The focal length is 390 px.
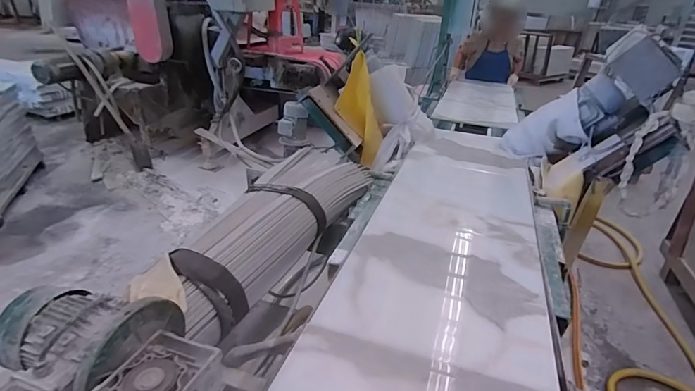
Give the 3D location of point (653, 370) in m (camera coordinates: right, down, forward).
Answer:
(1.254, 0.716, 1.557)

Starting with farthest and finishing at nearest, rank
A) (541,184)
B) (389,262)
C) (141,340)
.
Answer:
(541,184) > (389,262) > (141,340)

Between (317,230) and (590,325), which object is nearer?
(317,230)

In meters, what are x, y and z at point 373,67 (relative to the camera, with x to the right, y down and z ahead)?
(0.111, -0.531, 1.615)

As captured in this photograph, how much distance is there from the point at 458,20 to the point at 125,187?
2.395m

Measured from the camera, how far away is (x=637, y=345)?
1693 mm

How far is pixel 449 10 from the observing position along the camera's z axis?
238.0 centimetres

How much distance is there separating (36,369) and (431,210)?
0.926m

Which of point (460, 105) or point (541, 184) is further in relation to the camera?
point (460, 105)

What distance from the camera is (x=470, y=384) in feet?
2.084

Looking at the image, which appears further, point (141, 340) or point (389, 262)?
point (389, 262)

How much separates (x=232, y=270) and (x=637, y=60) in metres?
1.380

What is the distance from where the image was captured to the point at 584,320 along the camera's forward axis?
1805 millimetres

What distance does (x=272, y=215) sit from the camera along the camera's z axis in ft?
3.837

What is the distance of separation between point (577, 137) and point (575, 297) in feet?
2.891

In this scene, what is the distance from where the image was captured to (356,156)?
5.494 feet

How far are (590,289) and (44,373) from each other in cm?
223.2

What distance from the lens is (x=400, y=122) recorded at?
165.2 centimetres

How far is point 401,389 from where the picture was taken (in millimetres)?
639

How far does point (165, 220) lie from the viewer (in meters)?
2.375

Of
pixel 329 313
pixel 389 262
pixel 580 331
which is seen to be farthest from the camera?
pixel 580 331

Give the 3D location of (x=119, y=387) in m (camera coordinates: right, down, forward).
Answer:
(-0.318, 0.268, 0.572)

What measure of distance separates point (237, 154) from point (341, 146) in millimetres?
1232
